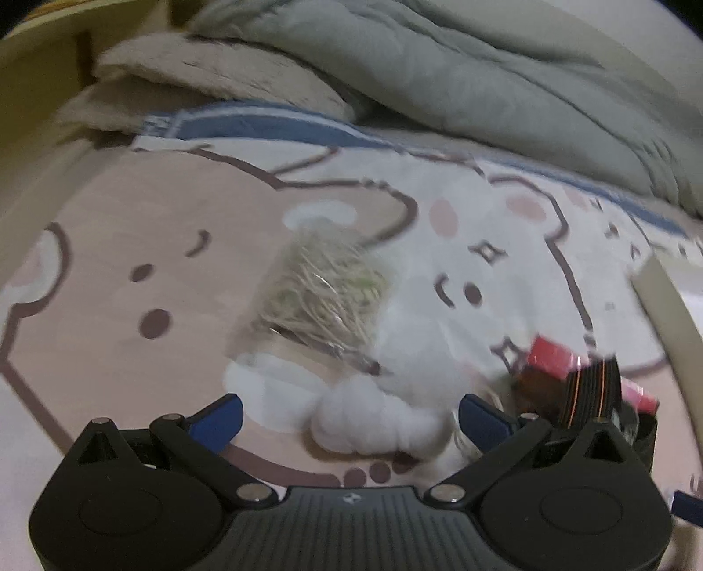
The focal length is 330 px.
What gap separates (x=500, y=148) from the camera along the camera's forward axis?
47.8 centimetres

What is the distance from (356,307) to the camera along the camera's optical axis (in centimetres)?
20.2

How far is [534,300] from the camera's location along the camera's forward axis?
24.3 cm

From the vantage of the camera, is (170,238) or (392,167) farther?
(392,167)

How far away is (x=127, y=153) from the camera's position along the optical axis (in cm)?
29.5

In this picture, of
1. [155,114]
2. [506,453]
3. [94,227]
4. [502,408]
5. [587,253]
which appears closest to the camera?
[506,453]

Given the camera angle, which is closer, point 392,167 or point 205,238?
point 205,238

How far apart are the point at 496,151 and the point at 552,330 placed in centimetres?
39.4

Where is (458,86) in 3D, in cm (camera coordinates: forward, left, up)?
(41.7, -17.7, 38.4)

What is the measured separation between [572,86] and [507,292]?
0.61 meters

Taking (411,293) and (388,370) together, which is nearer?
(388,370)

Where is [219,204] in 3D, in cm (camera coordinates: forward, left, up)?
(27.8, 12.3, 10.9)

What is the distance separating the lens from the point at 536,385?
6.45 inches

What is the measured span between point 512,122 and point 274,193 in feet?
1.42

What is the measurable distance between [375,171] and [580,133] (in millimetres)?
468

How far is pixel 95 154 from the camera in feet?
1.17

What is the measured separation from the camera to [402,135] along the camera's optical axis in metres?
0.47

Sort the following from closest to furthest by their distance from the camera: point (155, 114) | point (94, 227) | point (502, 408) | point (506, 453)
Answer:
1. point (506, 453)
2. point (502, 408)
3. point (94, 227)
4. point (155, 114)

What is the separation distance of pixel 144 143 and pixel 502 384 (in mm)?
470

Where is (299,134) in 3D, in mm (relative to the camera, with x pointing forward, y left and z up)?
(353, 63, 228)

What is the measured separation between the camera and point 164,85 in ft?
1.08

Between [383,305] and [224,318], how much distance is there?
0.358 feet

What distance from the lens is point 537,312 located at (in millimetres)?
236
